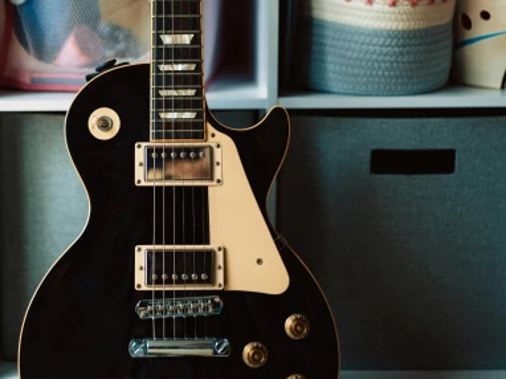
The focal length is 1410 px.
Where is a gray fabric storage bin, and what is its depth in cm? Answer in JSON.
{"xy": [32, 212], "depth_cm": 181.0}
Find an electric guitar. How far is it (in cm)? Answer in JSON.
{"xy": [178, 219], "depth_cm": 162.7}
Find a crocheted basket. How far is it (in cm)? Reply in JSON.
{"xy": [375, 20], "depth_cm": 174.6}
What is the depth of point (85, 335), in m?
1.615
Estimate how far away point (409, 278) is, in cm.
180.8
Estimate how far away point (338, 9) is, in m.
1.770
